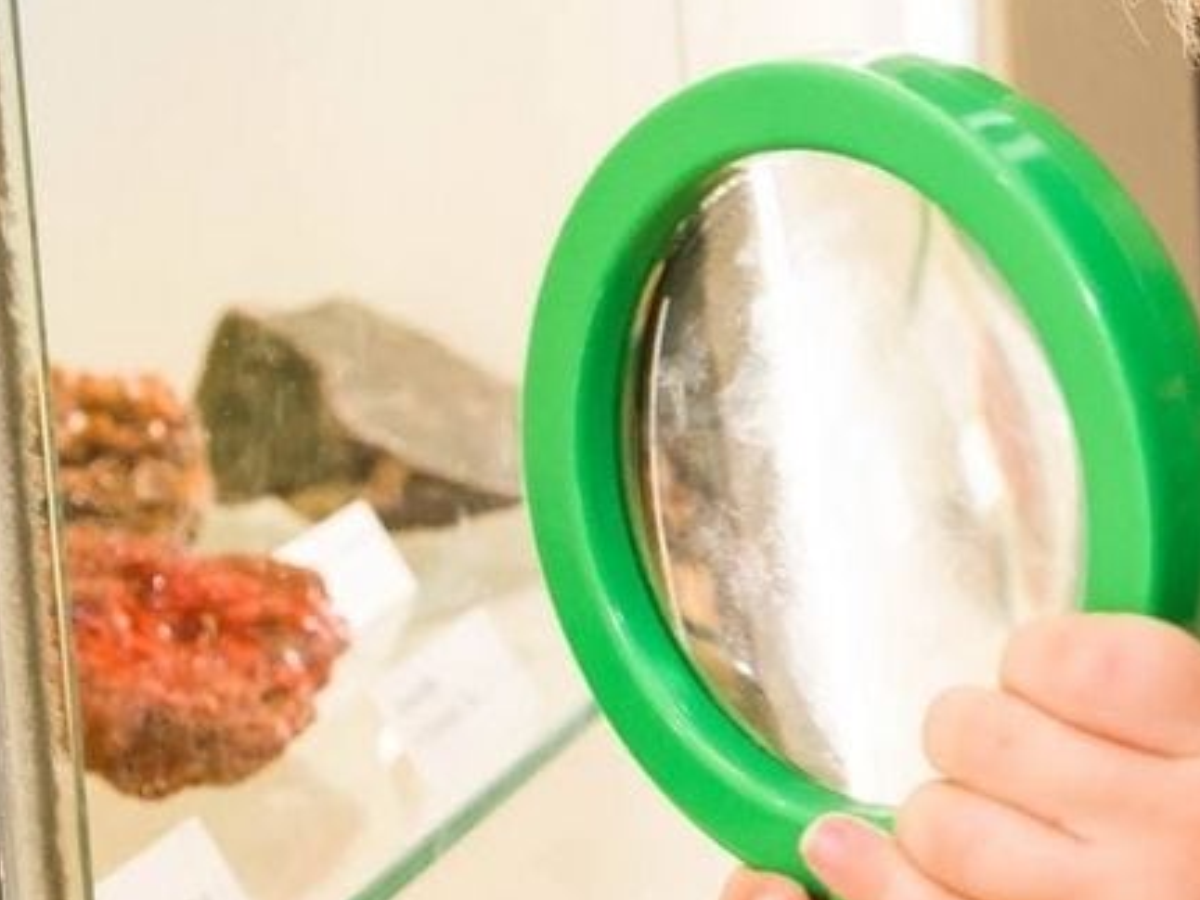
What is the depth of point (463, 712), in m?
0.94
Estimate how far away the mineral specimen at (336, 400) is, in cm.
94.3
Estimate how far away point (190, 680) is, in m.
0.84
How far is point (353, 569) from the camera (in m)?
0.94
